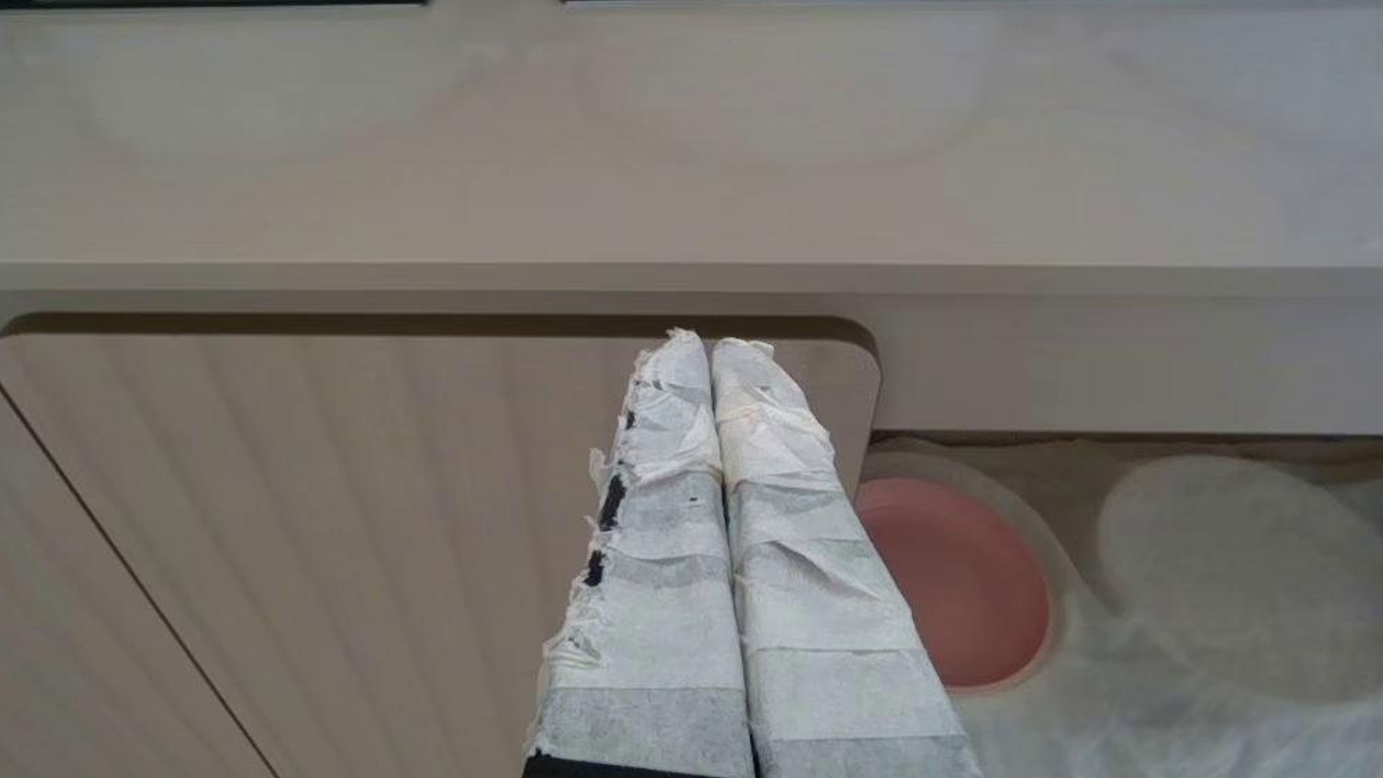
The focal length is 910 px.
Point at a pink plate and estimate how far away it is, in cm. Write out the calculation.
Position in the image: (957, 555)
Edges: (919, 480), (1019, 679)
Size in pixels = √((1019 − 919)² + (679 − 480)²) = 223 px
Actual size ≈ 17.7 cm
Depth = focal length × actual size / size in pixels = 910 × 17.7 / 223 = 72.2 cm
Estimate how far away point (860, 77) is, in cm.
45.9
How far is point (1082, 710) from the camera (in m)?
0.668
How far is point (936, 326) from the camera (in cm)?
37.4
